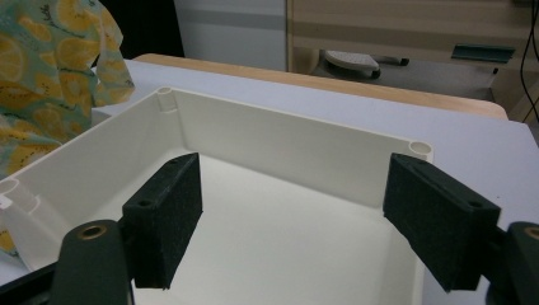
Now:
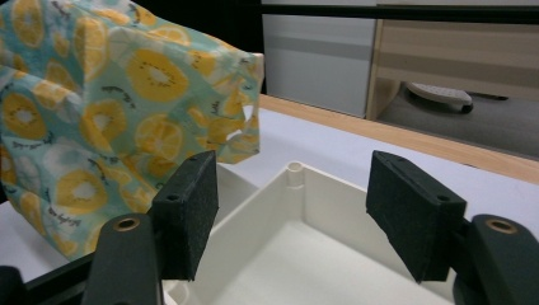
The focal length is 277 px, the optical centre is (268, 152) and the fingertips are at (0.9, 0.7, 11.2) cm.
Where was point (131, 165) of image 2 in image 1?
out of view
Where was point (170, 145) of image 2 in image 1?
[9, 63]
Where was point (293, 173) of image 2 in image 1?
[162, 96]
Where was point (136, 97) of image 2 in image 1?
out of view
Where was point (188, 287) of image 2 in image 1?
[40, 196]
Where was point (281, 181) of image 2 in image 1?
[152, 106]
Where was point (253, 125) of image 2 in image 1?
[111, 46]
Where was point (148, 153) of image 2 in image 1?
out of view
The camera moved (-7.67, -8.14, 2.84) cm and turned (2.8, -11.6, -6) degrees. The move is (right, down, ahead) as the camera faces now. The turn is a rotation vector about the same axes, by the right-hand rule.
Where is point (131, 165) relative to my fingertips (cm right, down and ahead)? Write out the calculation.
Match in image 1: out of view, so can't triangulate
Depth ≈ 25.7 cm
Right of the camera = (x − centre x) × depth ÷ focal length = (131 − 268) × 25.7 ÷ 277 = -12.7 cm
Down from the camera = (y − centre y) × depth ÷ focal length = (165 − 152) × 25.7 ÷ 277 = 1.2 cm
Offset = (right, down, depth) − fingertips = (-12.7, 1.2, 25.7) − (0.9, 0.7, 11.2) = (-13.6, 0.5, 14.5) cm
Between the fingers? no
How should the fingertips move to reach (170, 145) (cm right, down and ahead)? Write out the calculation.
Match in image 1: (9, 63)
Lens distortion: small
Without the rotation = (9, 63) rotated by (-2.8, 11.6, 6) degrees = (109, 69)
Parallax in y = 69 − 145 = -76 px
Pixels from centre = 69 − 152 = -83 px
Depth = (focal length × move down − pixels from centre × move ahead) ÷ parallax = (277 × (-8.14) − (-83) × 2.84) ÷ (-76) = (-2254.78 − (-235.72)) ÷ (-76) = -2019.06 ÷ (-76) = 26.6 cm
Right of the camera = (x − centre x) × depth ÷ focal length = (170 − 268) × 26.6 ÷ 277 = -9.4 cm
Down from the camera = (y − centre y) × depth ÷ focal length = (145 − 152) × 26.6 ÷ 277 = -0.7 cm
Offset = (right, down, depth) − fingertips = (-9.4, -0.7, 26.6) − (0.9, 0.7, 11.2) = (-10.3, -1.4, 15.4) cm
Between the fingers? no
